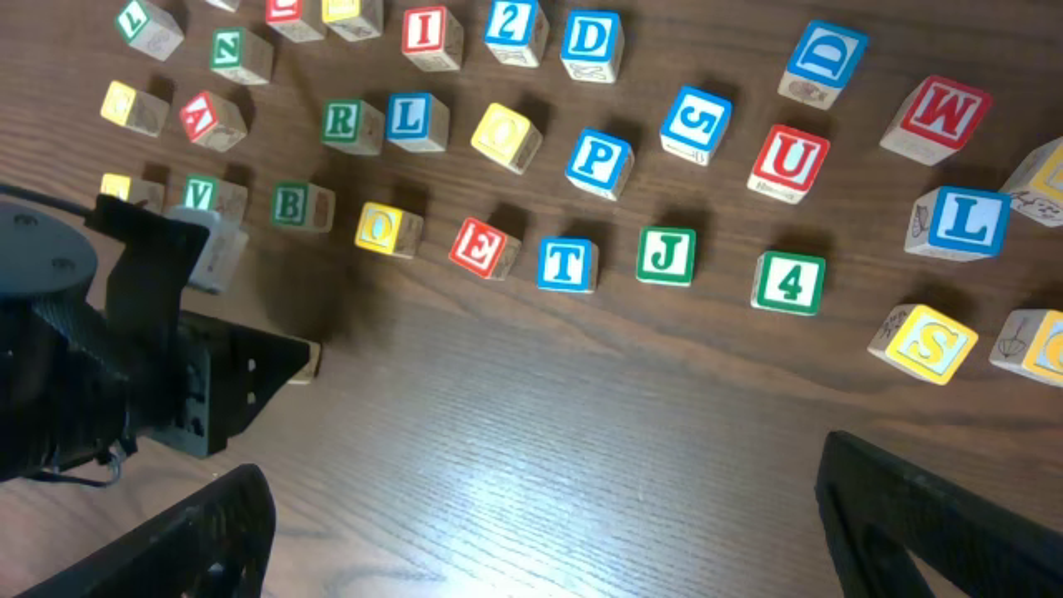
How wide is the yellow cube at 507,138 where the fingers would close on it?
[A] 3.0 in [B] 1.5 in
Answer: B
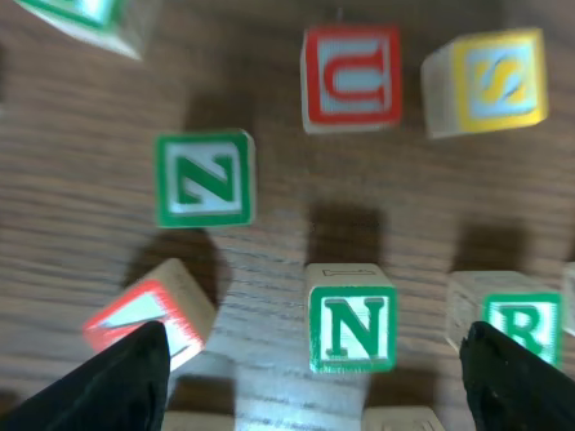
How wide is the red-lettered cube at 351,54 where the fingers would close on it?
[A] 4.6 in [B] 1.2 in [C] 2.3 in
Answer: B
